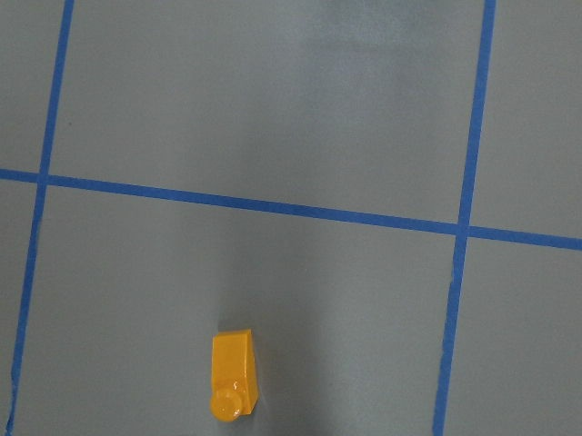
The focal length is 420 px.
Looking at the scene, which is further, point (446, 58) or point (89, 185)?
point (89, 185)

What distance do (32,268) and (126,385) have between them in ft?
0.488

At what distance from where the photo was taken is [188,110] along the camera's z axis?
0.405 m

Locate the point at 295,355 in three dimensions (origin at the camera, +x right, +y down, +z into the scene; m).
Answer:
(0.003, 0.129, 0.389)

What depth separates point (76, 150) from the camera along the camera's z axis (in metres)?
0.414

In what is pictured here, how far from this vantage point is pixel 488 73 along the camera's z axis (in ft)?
1.249

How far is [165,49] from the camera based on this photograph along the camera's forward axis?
40.9 cm

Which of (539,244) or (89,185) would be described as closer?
(539,244)

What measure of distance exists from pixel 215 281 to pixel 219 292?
11 mm

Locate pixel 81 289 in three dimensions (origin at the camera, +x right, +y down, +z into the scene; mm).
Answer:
(-205, 71, 409)

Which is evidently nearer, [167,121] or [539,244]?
[539,244]

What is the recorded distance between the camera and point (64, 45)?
419mm

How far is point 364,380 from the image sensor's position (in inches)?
15.08

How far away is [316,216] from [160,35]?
233 millimetres

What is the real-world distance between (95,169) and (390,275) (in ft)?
0.989

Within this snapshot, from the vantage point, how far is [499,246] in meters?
0.376

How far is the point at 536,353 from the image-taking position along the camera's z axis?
37.0 cm

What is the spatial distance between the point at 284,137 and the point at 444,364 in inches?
9.97

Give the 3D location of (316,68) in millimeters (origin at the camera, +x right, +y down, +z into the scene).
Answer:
(23, -139, 395)

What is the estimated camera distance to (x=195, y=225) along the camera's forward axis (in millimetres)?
401

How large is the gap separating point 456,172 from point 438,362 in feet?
0.567
